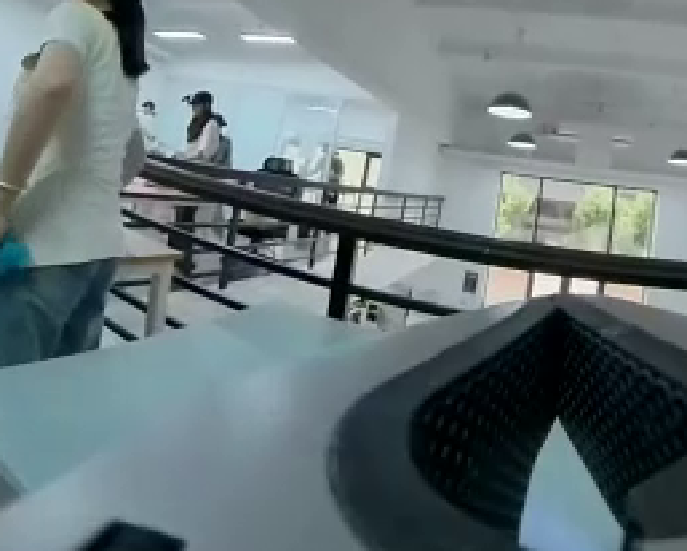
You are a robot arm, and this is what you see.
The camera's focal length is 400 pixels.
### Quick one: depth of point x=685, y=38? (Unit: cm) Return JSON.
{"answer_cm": 309.6}

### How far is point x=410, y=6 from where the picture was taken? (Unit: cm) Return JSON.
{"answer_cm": 445.1}

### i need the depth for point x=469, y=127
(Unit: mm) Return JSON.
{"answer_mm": 6381}

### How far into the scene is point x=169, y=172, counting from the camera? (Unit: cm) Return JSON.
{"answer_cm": 163.0}

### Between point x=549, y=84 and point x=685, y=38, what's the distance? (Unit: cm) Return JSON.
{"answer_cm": 239.9}

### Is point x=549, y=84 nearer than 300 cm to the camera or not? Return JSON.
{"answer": false}

